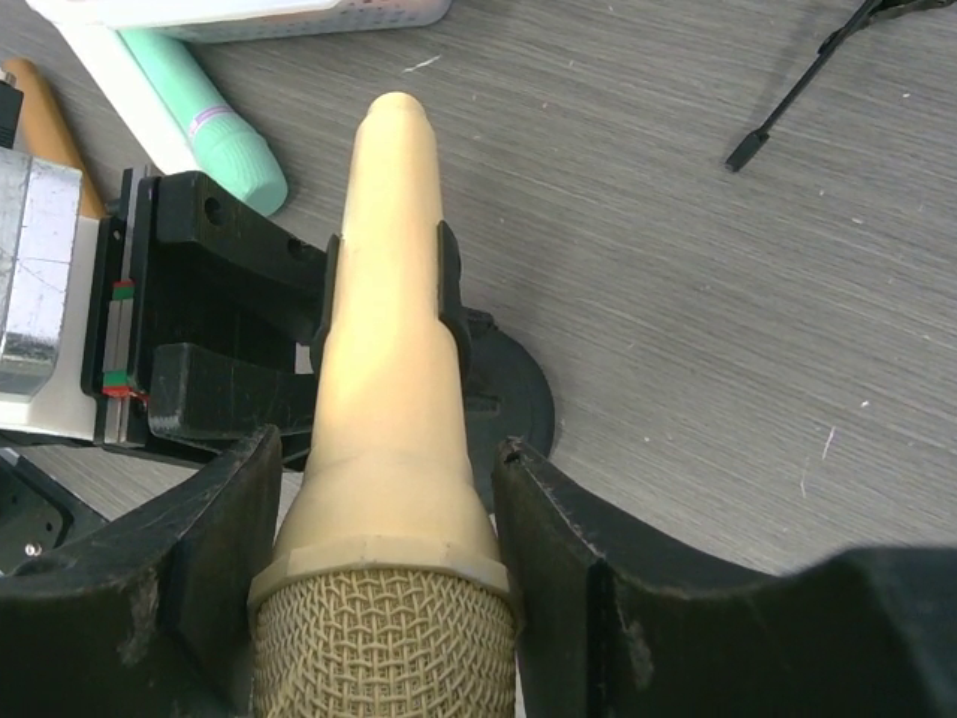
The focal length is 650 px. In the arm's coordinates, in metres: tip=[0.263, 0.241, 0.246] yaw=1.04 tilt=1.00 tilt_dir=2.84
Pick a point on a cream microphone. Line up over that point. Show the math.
Cream microphone: at (379, 594)
Going straight down, the gripper lands at: (529, 432)
Gap right in the picture: about 0.017 m, after correcting for the viewing angle (in raw pixels, the point is left of the landing spot)
Gap up in the picture: about -0.020 m
Picture right, in the arm's axes = (cos(yaw), sin(yaw)) = (cos(1.04), sin(1.04)) = (0.506, 0.862)
Picture up, in the arm's axes = (-sin(yaw), cos(yaw)) = (-0.862, 0.506)
Move = gap right * picture right + gap up * picture up = 0.017 * (0.506, 0.862) + (-0.020) * (-0.862, 0.506) = (0.026, 0.005) m
Goal = tip + move = (0.263, 0.241) + (0.026, 0.005) = (0.289, 0.246) m
Length of the move = sqrt(0.026^2 + 0.005^2) = 0.026 m
Lined up already (within 0.02 m)? 0.026 >= 0.02, so no
